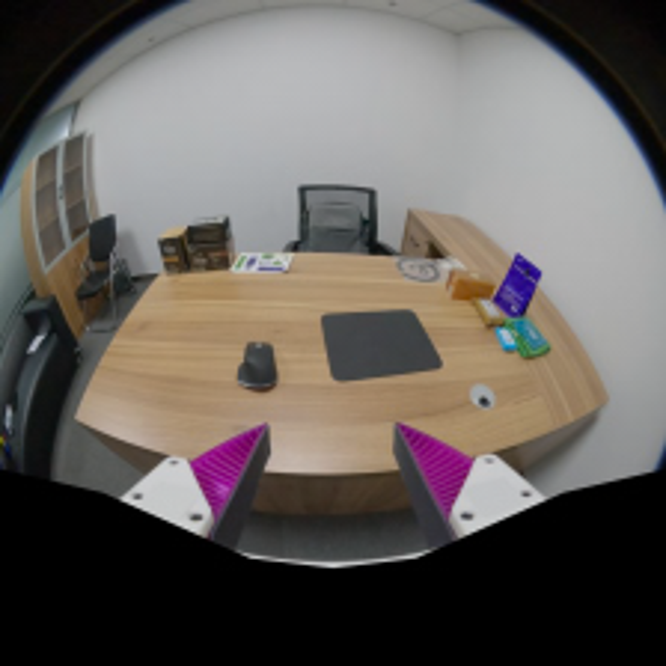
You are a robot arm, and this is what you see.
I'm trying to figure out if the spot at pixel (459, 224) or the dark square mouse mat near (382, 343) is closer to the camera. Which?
Closer: the dark square mouse mat near (382, 343)
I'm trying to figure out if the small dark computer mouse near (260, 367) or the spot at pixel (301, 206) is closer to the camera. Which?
Closer: the small dark computer mouse near (260, 367)
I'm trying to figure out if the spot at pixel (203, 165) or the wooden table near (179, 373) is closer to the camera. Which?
Closer: the wooden table near (179, 373)
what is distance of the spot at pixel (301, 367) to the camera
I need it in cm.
Looks like 53.2cm.
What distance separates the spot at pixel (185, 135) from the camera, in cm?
Close to 127.9cm.
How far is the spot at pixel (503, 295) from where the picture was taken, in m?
I'd say 0.738m.
